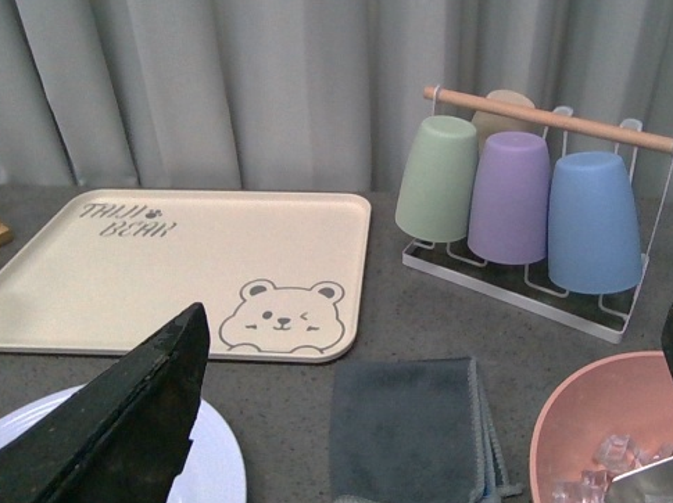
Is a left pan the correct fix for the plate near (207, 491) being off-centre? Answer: yes
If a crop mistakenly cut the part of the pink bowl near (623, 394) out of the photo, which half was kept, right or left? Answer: left
